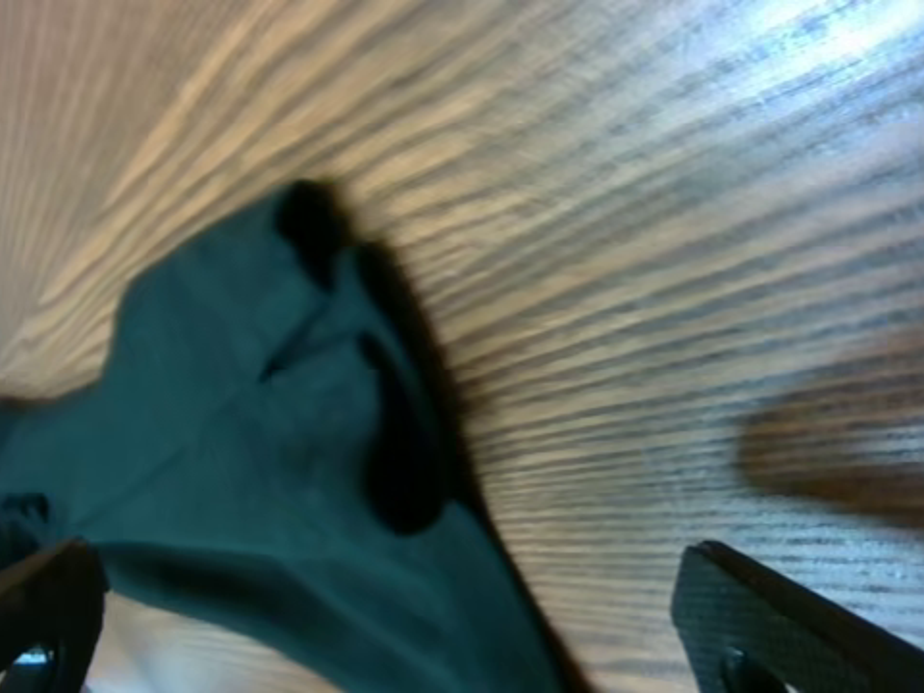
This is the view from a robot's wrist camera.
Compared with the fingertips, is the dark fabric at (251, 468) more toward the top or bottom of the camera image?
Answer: The dark fabric at (251, 468) is nearer the top of the camera image than the fingertips.
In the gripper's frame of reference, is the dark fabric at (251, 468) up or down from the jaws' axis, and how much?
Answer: It's 0.050 m down in the gripper's frame.
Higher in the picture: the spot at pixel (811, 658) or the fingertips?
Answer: In the picture, the fingertips appear higher than the spot at pixel (811, 658).
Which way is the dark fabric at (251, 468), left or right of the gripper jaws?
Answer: Going by the photo, left.
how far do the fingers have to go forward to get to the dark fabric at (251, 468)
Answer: Approximately 0.096 m.
